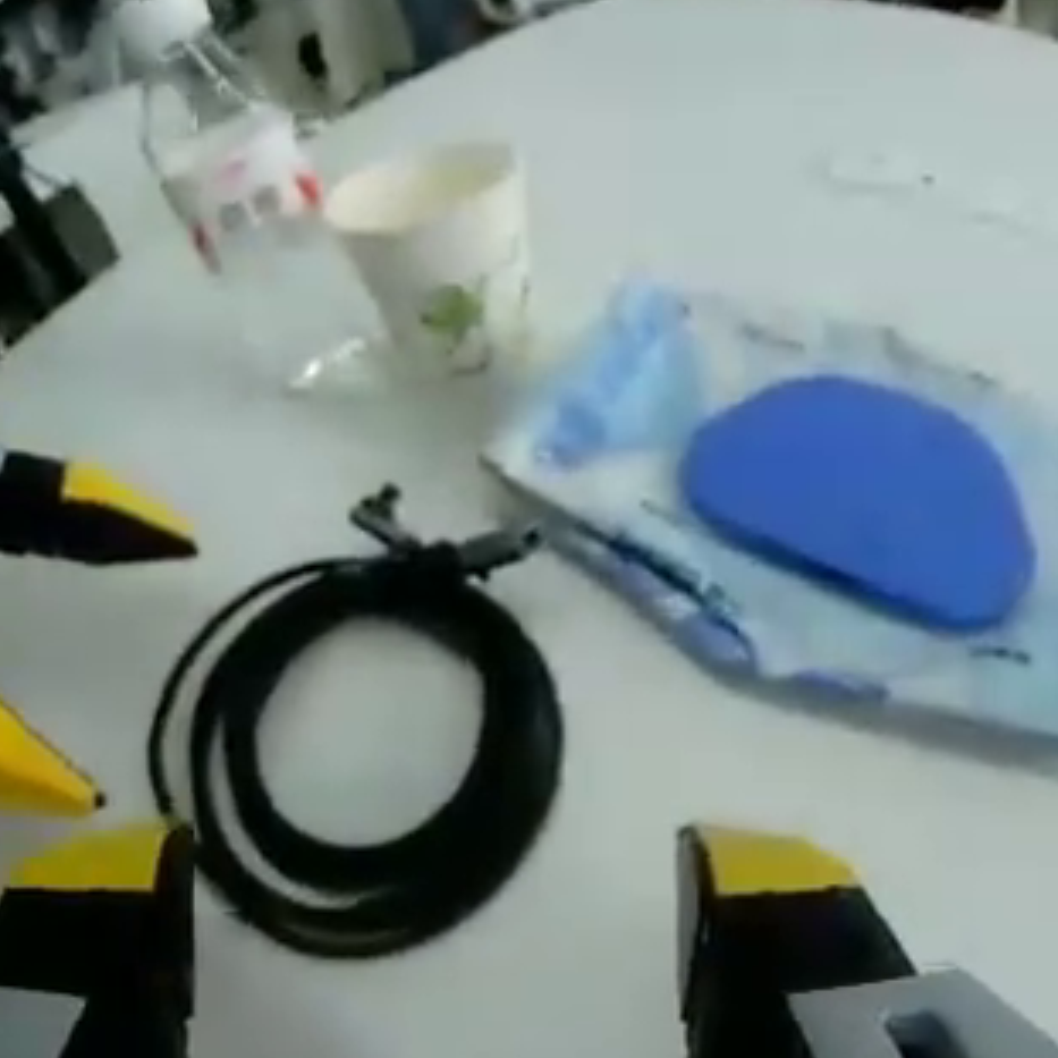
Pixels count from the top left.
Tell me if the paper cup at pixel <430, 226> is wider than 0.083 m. No.
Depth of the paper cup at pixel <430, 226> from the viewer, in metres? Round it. Approx. 0.21 m.
